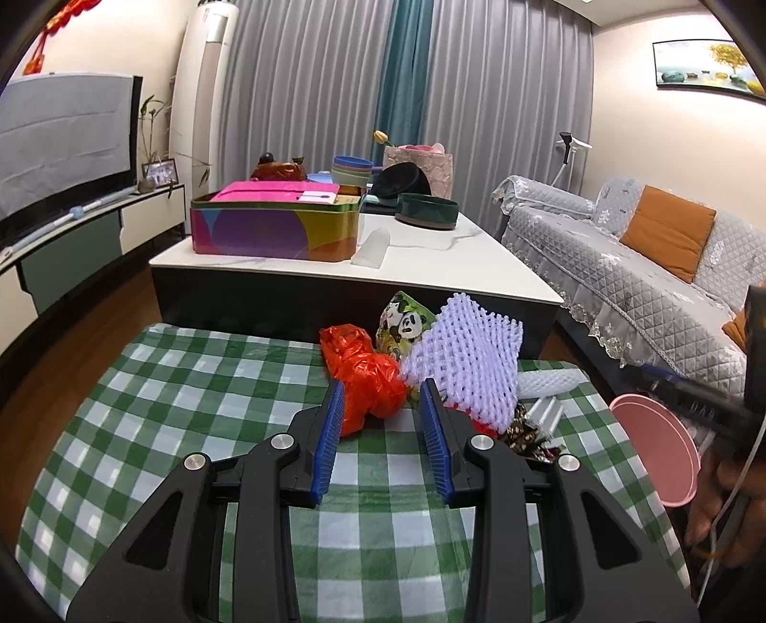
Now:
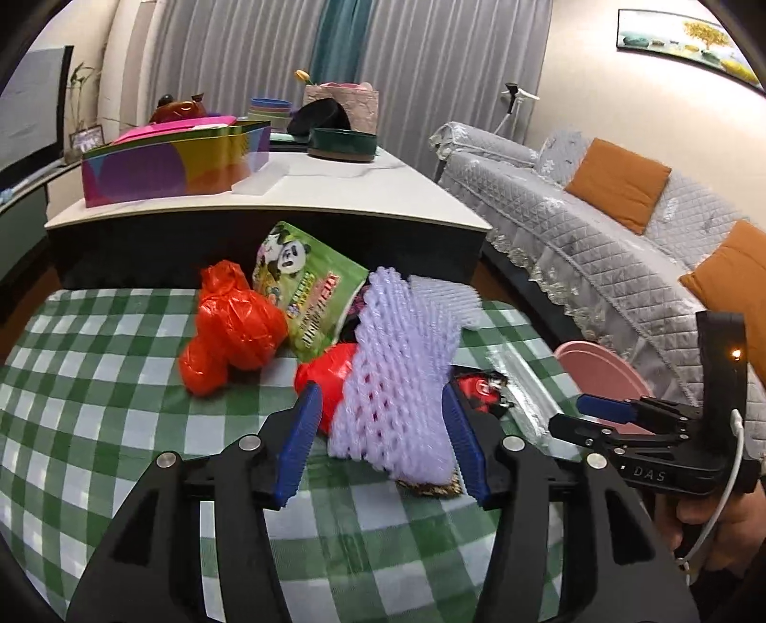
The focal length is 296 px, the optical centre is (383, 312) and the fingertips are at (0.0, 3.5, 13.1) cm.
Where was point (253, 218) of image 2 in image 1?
[372, 288]
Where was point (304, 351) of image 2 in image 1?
[418, 402]
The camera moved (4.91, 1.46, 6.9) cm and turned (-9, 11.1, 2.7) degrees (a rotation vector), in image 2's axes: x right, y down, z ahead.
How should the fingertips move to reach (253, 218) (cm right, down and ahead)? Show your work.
Same point in image 1: (372, 288)
Lens distortion: too large to triangulate
Depth by eye ≈ 25.7 cm
Right of the camera ≈ -12.7 cm
Down from the camera ≈ -9.1 cm
Offset = (right, down, depth) - fingertips = (-12.7, -9.1, 25.7) - (0.0, 3.5, 13.1) = (-12.7, -12.6, 12.6) cm
Between the fingers? no
